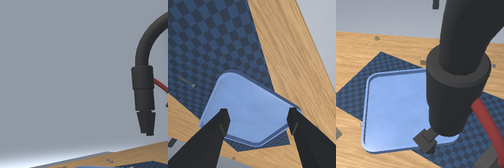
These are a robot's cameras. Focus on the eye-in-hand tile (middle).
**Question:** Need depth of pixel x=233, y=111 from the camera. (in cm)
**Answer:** around 28.5cm

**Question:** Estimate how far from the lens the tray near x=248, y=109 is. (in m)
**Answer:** around 0.275m

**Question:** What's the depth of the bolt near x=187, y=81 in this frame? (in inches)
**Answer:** around 9.5in

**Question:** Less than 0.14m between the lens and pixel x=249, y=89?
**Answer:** no

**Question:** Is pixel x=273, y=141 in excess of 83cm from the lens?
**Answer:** no

